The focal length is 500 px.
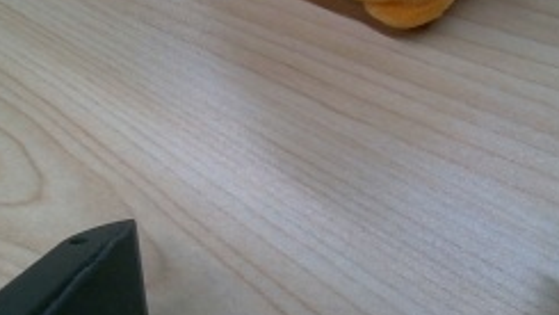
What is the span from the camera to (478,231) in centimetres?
10.7

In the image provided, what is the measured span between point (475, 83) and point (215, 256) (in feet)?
0.265

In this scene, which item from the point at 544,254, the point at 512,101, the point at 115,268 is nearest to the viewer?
the point at 115,268

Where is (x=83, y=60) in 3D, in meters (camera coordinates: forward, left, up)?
(0.144, 0.053, 0.026)

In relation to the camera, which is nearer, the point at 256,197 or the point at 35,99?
the point at 256,197

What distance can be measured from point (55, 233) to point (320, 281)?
0.198 feet

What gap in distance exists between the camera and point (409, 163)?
0.118 metres

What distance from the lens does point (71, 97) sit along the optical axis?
0.137 m

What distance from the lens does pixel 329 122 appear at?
126mm

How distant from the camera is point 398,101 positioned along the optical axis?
0.128 m

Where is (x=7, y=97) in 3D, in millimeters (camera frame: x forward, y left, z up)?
(138, 70, 15)

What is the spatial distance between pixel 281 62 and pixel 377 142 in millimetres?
36

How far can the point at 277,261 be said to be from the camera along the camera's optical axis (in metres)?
0.107

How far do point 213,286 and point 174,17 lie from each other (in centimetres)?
8.3

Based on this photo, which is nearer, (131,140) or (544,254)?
(544,254)

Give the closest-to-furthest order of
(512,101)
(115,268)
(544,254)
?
(115,268) < (544,254) < (512,101)

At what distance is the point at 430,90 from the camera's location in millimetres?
130

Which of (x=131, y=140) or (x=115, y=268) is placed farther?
(x=131, y=140)

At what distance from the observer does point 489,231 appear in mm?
107

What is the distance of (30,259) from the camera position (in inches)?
4.38

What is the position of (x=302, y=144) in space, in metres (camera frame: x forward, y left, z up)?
(0.123, -0.006, 0.003)

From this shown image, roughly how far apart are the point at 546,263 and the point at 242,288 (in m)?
0.066

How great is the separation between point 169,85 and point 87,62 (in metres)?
0.025
